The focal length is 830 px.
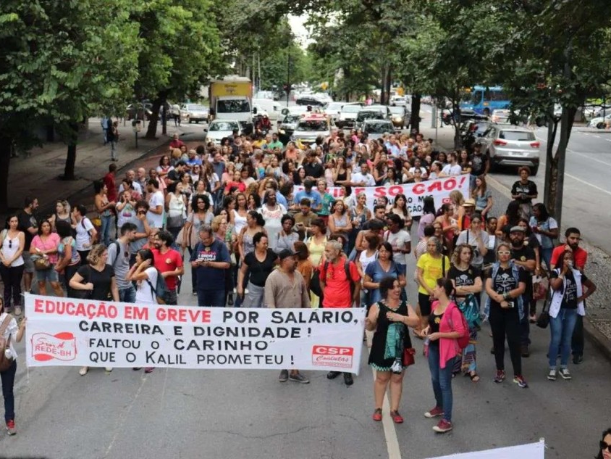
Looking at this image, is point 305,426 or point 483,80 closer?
point 305,426

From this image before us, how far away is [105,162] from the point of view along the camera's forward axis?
107 feet

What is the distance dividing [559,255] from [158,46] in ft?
74.3

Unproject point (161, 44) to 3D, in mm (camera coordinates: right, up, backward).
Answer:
(-5290, 6795, -30522)

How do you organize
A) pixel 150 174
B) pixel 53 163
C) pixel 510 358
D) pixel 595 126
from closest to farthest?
pixel 510 358
pixel 150 174
pixel 53 163
pixel 595 126

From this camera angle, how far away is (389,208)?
49.1ft

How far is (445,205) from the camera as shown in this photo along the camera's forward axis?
41.3ft

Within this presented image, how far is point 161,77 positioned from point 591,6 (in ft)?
72.2

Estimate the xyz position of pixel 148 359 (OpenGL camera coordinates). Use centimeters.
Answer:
(-168, -139, -891)

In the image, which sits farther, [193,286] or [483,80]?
[483,80]

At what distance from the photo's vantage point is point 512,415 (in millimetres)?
8656

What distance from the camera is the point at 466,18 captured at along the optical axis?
16637mm

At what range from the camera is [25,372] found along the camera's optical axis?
9.93 meters

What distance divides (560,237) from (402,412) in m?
10.6

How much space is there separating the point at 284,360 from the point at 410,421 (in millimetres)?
1488

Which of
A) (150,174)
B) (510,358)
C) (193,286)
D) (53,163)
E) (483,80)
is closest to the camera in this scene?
(510,358)

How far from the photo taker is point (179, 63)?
35.1m

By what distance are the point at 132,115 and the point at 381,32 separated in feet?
75.0

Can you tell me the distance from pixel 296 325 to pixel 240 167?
8907 millimetres

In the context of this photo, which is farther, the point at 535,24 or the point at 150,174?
the point at 150,174

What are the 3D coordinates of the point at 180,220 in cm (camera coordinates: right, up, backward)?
(-212, 15, -1408)

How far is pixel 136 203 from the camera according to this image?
12940 mm

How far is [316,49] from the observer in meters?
36.1
